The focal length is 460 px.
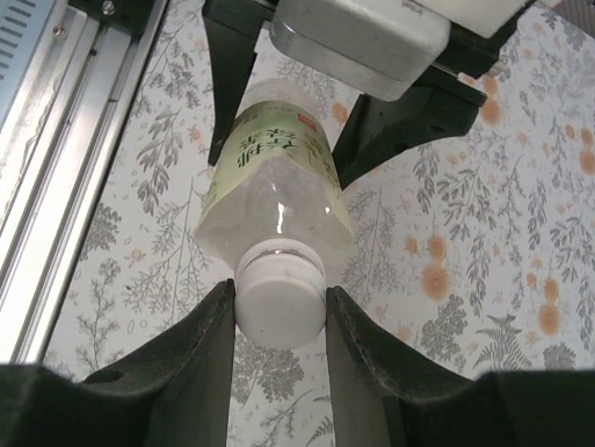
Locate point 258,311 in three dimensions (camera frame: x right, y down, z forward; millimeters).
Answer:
(-13, 30, 152)

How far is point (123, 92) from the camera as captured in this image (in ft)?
1.421

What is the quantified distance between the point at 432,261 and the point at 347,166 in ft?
1.131

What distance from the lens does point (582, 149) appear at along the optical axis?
709mm

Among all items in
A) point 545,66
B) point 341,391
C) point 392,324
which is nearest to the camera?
point 341,391

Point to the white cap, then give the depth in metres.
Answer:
[282,292], 0.148 metres

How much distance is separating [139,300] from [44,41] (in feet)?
0.822

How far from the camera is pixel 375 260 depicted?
0.515 metres

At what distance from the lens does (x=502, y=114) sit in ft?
2.119

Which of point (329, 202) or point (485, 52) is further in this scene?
point (329, 202)

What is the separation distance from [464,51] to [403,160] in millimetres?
446

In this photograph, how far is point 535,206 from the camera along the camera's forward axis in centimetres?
64.1

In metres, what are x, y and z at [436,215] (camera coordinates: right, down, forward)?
(0.170, -0.010, 0.564)

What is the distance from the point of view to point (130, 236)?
0.411 m

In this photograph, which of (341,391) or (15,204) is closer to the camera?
(341,391)

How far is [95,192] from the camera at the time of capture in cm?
40.6

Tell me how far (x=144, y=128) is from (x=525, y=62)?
0.568m

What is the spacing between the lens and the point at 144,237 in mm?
416
